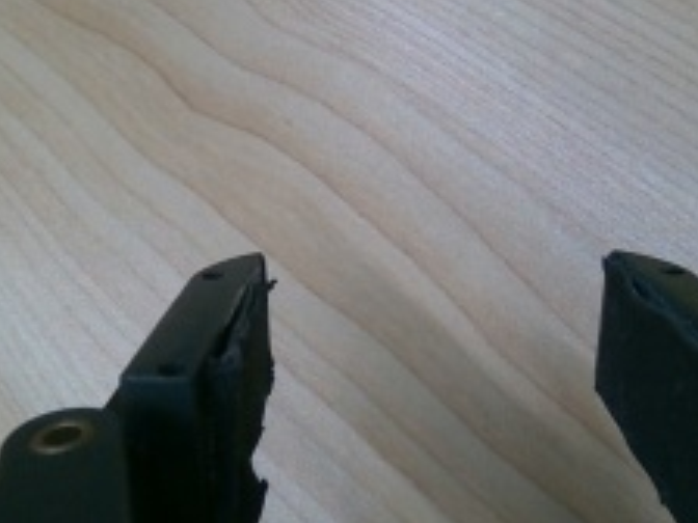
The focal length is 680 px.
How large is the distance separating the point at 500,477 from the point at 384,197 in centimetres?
5.9

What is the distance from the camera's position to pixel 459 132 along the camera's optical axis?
141 mm

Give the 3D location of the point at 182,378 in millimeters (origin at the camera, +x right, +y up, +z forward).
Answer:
(-16, -11, 65)

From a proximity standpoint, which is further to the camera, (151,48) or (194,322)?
(151,48)

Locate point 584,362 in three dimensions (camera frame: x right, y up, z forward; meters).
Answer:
(0.043, -0.018, 0.121)

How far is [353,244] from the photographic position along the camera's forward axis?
0.138 metres

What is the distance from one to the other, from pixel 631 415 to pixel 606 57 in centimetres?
8.3

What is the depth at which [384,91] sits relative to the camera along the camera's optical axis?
14.8 cm

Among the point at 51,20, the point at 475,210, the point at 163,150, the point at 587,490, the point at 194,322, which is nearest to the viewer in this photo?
the point at 194,322

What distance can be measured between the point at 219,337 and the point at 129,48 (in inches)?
4.72

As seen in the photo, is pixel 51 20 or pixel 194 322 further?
pixel 51 20

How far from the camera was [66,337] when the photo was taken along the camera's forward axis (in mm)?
147

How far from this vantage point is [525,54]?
14.3cm

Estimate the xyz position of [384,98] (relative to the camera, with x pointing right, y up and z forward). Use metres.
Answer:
(0.008, 0.036, 0.147)

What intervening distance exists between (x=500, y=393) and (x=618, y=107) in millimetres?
63

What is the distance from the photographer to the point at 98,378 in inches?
5.60

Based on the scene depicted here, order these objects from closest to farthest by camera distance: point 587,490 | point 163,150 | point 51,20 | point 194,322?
1. point 194,322
2. point 587,490
3. point 163,150
4. point 51,20

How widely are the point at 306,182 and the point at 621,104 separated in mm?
67

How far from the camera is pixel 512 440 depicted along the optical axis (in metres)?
0.120

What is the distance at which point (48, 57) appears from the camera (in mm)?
173

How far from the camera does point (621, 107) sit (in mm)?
134

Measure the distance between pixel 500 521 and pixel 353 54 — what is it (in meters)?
0.102
